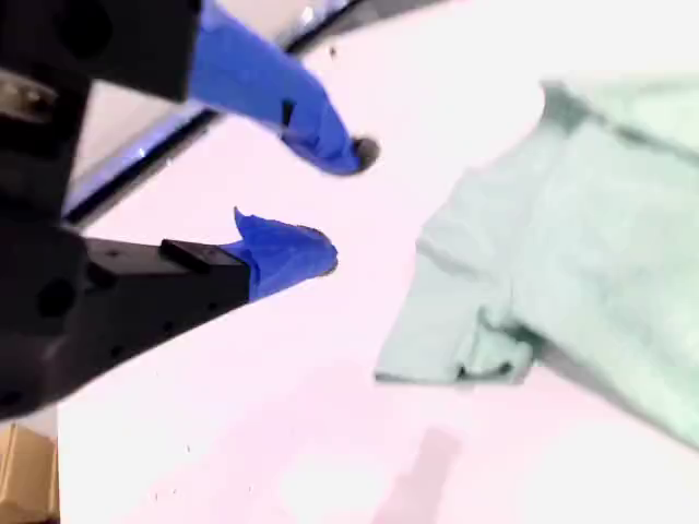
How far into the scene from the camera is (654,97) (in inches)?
6.50

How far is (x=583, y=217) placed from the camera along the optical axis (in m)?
0.152

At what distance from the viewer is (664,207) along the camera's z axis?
0.451 ft

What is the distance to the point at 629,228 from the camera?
14.0 centimetres

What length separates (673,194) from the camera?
13.8 cm

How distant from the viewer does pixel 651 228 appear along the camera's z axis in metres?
0.136

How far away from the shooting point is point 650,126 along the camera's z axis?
157mm
